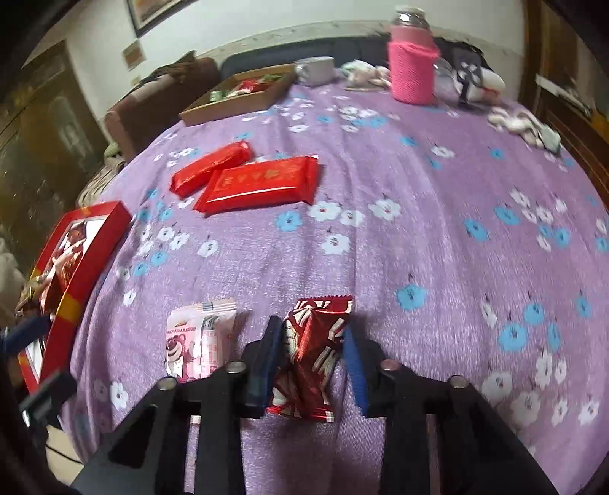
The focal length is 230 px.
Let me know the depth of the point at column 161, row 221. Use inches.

Looks like 8.2 inches.

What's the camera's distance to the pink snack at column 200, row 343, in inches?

Approximately 4.3 inches.

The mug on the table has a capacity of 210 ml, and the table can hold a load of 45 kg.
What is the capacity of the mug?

210 ml

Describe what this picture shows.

A black gripper reaches around a shiny wrapped snack on a table covered with a purple floral cloth, with other packets, boxes and household items around it.

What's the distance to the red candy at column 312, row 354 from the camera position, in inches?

Approximately 4.1 inches.

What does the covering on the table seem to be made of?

Fabric

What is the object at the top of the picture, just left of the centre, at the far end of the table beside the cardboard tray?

It is a white mug.

